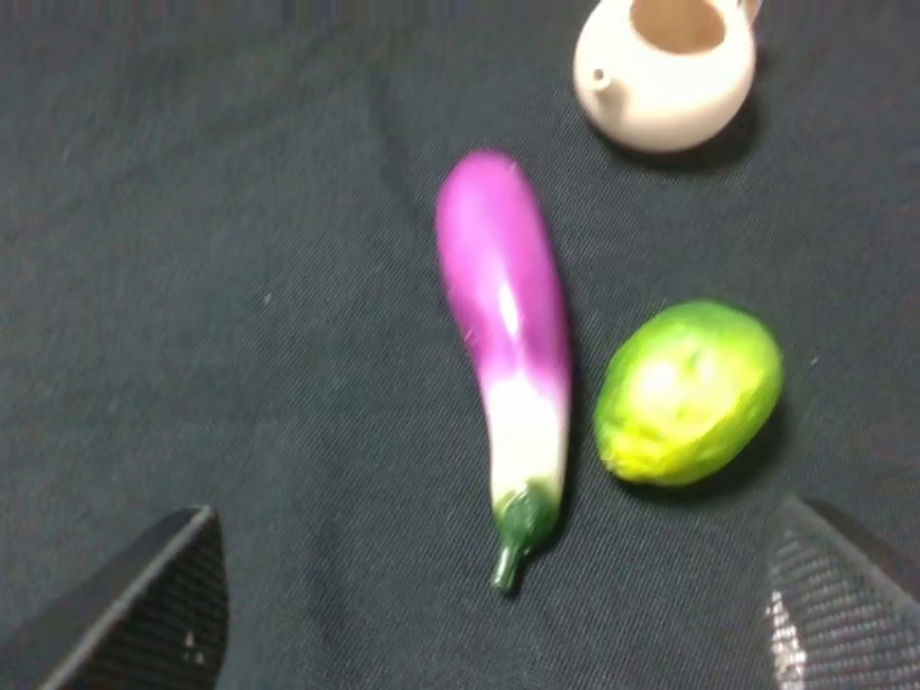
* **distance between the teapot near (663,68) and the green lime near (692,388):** 16.5 cm
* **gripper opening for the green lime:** 8.4 cm
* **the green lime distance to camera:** 33.4 cm
